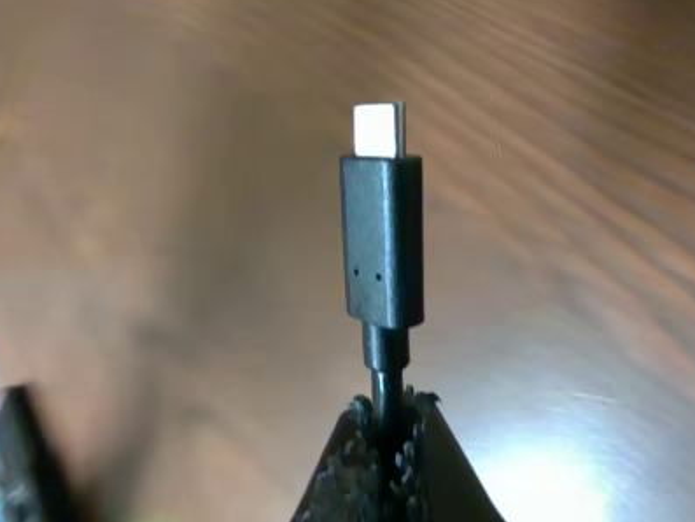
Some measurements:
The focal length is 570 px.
Looking at this photo, is the point at (594,501) or the charger at (379,240) farther from where the picture was taken?
A. the charger at (379,240)
B. the point at (594,501)
Answer: B
The charger at (379,240) from the point at (555,27), distance?
A. 21.5 centimetres
B. 33.4 centimetres
C. 52.0 centimetres
Answer: A
Quick one: the point at (555,27) or the point at (680,486), which is farther out from the camera?
A. the point at (555,27)
B. the point at (680,486)
Answer: A
